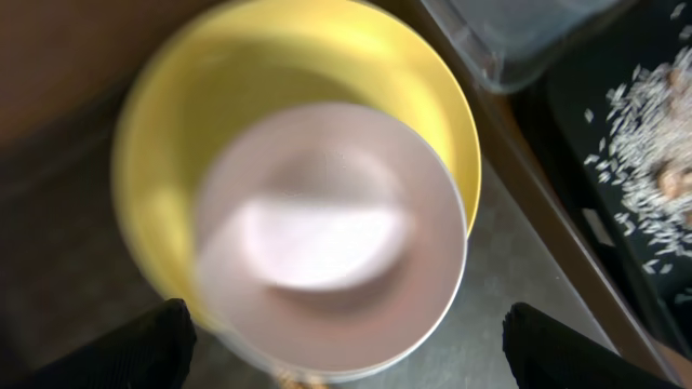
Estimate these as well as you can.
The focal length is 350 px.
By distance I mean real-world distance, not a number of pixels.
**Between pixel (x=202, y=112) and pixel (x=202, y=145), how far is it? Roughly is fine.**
About 18 millimeters, straight-line.

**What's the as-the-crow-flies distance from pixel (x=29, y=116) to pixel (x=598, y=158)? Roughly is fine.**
Best guess: 328 millimeters.

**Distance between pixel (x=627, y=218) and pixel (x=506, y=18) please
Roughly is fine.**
approx 140 millimeters

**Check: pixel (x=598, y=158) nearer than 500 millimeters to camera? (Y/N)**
Y

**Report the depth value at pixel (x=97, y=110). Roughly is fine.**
Pixel (x=97, y=110) sits about 191 millimeters away.

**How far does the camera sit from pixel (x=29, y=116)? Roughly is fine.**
Looks like 193 millimeters.

